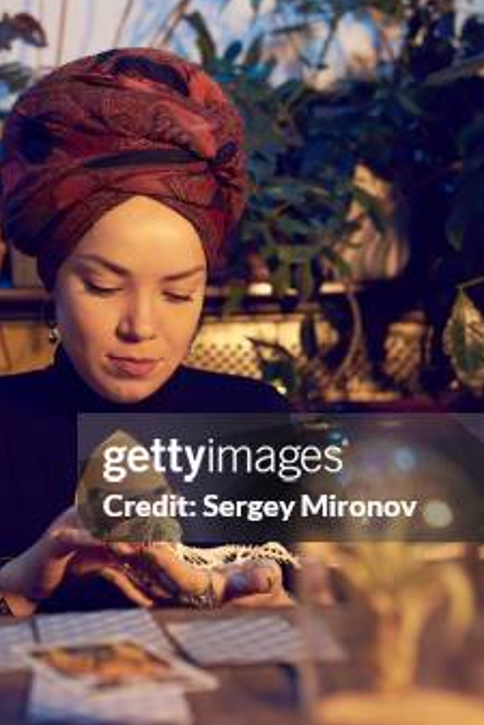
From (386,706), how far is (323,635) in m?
0.06

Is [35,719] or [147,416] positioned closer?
[35,719]

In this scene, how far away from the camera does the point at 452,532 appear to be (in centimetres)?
318

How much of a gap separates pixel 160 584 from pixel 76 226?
44 centimetres

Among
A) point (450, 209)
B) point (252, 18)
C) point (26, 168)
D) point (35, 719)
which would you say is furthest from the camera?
point (252, 18)

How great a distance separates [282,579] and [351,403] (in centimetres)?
157

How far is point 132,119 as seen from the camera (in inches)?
67.7

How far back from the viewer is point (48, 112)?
1.73 meters

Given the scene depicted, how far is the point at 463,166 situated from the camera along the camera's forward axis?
3.10m

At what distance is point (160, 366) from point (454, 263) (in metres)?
1.58

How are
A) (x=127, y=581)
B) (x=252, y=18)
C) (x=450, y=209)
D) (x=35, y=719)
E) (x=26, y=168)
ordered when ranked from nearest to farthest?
(x=35, y=719) → (x=127, y=581) → (x=26, y=168) → (x=450, y=209) → (x=252, y=18)

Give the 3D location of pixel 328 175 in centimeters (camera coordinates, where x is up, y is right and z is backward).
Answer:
(40, 19, -324)

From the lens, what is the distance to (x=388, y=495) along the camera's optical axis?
7.79 feet

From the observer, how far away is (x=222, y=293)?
3225mm

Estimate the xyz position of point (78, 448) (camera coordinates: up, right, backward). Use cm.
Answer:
(-11, -21, -195)

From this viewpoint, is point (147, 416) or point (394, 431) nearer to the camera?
point (147, 416)

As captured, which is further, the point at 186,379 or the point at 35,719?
the point at 186,379

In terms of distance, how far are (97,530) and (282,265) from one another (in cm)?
181

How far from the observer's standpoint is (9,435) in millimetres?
1964

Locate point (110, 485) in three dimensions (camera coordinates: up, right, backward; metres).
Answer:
(-0.12, -0.13, -1.47)

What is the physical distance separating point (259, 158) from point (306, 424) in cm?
65

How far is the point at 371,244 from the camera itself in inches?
132

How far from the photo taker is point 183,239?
1704 millimetres
